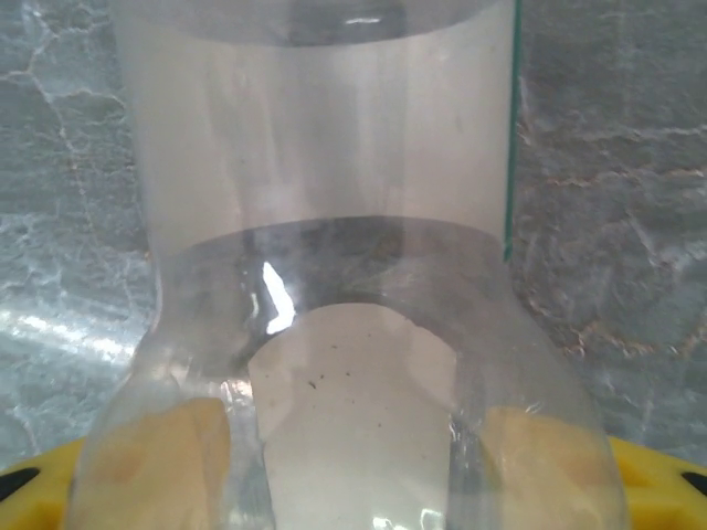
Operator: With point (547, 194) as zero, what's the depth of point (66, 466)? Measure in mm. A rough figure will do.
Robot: I'd say -37 mm.
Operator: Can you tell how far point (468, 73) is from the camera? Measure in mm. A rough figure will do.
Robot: About 91 mm from the camera.
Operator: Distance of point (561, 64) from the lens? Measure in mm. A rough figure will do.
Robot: About 93 mm from the camera.
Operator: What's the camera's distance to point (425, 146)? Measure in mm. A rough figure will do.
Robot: Roughly 94 mm.
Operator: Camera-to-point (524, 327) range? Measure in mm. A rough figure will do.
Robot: It's roughly 110 mm from the lens.
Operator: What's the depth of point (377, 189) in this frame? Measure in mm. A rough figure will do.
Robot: Close to 95 mm.
